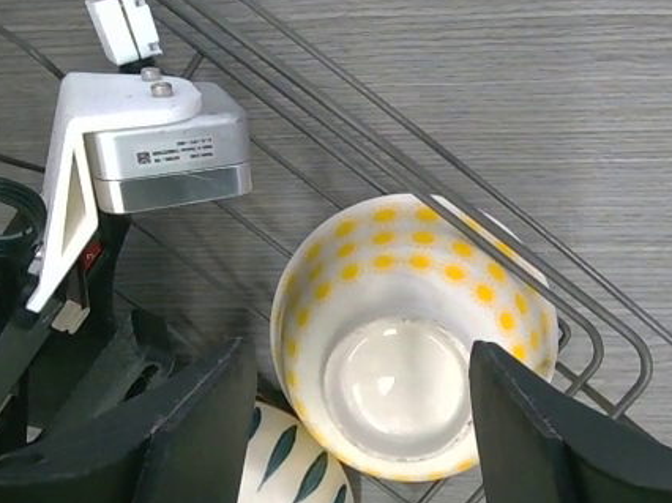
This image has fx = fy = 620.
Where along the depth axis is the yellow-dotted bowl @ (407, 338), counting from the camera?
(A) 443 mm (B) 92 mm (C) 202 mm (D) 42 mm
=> C
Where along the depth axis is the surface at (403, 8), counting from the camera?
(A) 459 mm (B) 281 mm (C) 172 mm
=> B
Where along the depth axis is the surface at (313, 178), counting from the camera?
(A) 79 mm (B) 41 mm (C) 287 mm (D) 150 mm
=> C
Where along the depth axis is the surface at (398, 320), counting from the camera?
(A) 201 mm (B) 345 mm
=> A
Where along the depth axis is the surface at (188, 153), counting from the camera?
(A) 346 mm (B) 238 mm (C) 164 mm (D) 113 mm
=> C
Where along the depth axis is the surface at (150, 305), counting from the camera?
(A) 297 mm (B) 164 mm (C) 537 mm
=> A
